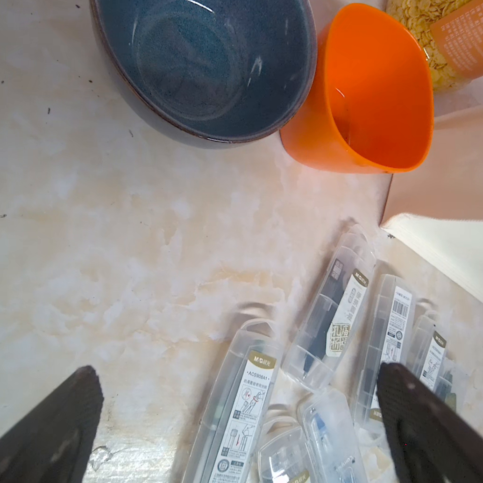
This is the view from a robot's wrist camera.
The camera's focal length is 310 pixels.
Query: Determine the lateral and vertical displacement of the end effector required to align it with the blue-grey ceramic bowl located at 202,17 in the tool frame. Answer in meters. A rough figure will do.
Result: left by 0.02 m and up by 0.10 m
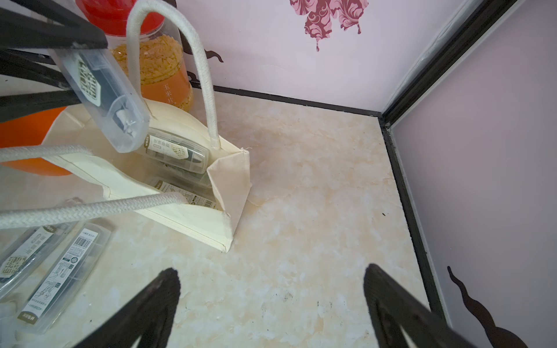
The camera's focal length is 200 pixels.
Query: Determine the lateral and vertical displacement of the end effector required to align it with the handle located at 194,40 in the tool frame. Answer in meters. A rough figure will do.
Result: left by 0.07 m and up by 0.11 m
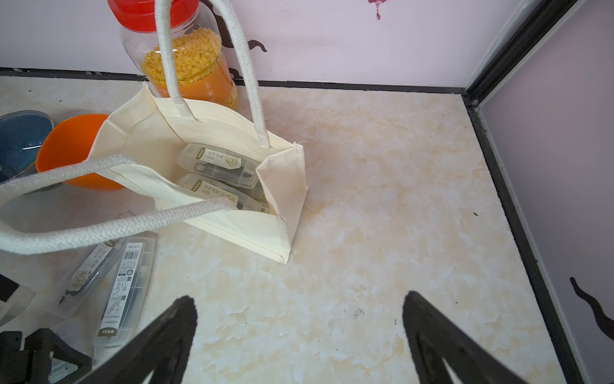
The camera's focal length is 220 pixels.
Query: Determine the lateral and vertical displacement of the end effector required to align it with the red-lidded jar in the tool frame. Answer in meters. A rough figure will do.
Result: left by 0.15 m and up by 0.08 m
